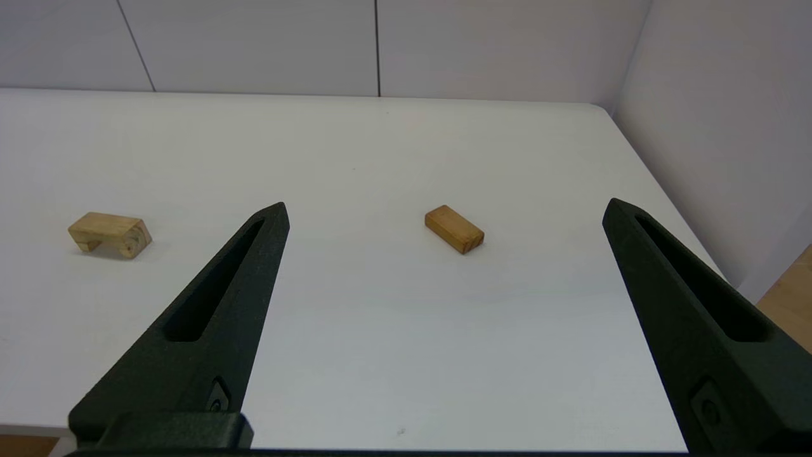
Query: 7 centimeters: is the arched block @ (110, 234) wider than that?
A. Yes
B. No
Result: B.
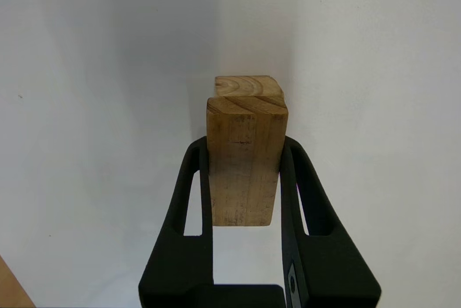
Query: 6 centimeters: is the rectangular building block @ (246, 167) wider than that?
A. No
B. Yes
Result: A.
